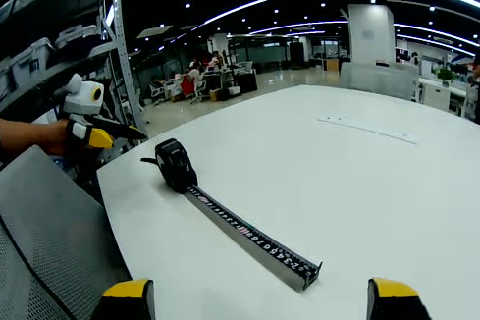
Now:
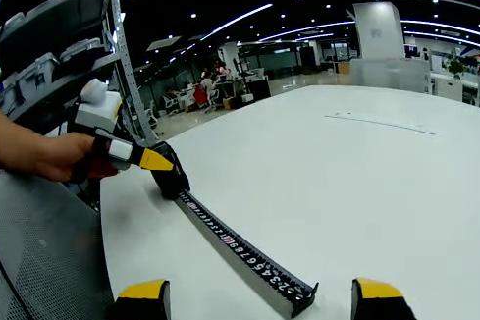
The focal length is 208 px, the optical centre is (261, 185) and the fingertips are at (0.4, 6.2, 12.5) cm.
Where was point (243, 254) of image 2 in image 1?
[259, 242]
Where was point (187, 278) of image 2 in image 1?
[202, 267]
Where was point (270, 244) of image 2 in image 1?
[279, 234]
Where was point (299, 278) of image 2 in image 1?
[307, 259]
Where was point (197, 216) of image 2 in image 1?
[211, 209]
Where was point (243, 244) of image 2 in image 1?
[257, 234]
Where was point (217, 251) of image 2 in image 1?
[234, 241]
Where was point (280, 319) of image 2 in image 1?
[291, 291]
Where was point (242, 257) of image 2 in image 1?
[258, 244]
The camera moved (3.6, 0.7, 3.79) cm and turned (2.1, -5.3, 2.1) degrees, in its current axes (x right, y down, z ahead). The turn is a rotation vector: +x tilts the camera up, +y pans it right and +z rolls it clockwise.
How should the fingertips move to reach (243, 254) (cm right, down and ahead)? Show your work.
Match in image 1: (259, 242)
Lens distortion: small
Corrected for the turn = (259, 242) rotated by (-2.1, 5.3, -2.1) degrees = (281, 250)
Disparity in x = 281 - 243 = 38 px
Pixels from centre = 281 - 261 = 20 px
Depth = (focal length * move right - pixels from centre * move ahead) / disparity = (208 * 3.6 - 20 * 3.79) / 38 = (748.8 - 75.8) / 38 = 673 / 38 = 17.7 cm
Right of the camera ≈ -1.6 cm
Down from the camera ≈ 6.2 cm
From the fingertips = (right, down, depth) - fingertips = (-1.6, 6.2, 17.7) - (0.4, 6.2, 12.5) = (-2.0, 0.0, 5.2) cm
Between the fingers? no
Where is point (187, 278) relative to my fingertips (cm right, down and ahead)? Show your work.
Match in image 1: (202, 267)
Lens distortion: too large to triangulate
Depth ≈ 18.0 cm
Right of the camera ≈ -7.2 cm
Down from the camera ≈ 9.1 cm
From the fingertips = (right, down, depth) - fingertips = (-7.2, 9.1, 18.0) - (0.4, 6.2, 12.5) = (-7.6, 2.9, 5.5) cm
Between the fingers? no
